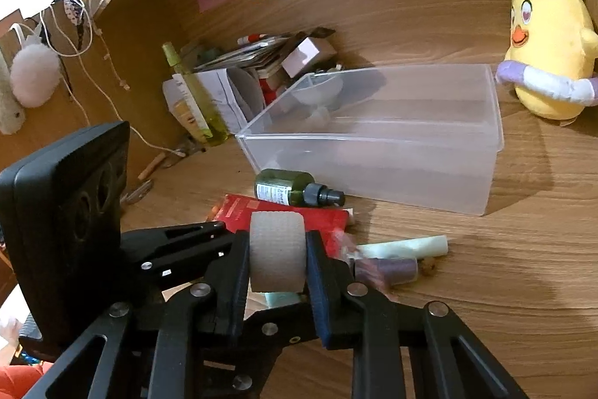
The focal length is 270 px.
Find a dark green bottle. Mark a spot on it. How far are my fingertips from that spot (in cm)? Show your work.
Where the fingertips would meet: at (277, 246), depth: about 12.9 cm
Dark green bottle: at (280, 187), depth: about 25.9 cm
Ahead = object depth - fingertip depth = 25.9 - 12.9 = 13.0 cm
Right of the fingertips: about 0.4 cm
Down from the fingertips: about -2.3 cm
Straight-line distance = sqrt(ahead^2 + right^2 + down^2) = sqrt(13.0^2 + 0.4^2 + (-2.3)^2) = 13.2 cm
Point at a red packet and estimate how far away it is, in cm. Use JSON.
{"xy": [237, 209], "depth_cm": 25.2}
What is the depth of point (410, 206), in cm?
21.9
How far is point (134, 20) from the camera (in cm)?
47.2
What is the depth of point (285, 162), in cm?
28.6
